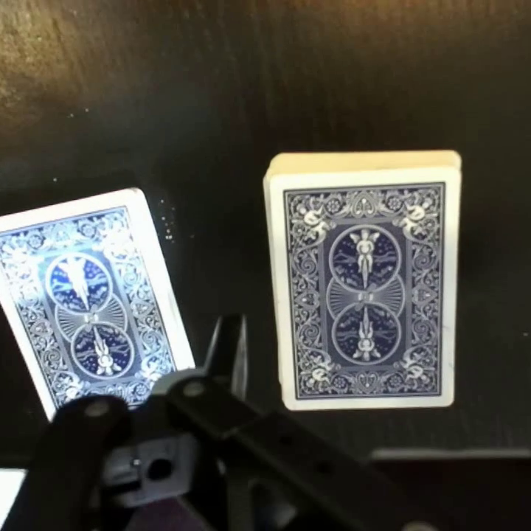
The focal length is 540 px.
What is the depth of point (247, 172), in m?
0.192
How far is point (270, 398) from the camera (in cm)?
21.9
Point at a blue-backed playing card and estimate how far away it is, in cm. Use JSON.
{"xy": [71, 253], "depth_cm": 20.1}
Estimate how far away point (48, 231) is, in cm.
19.8
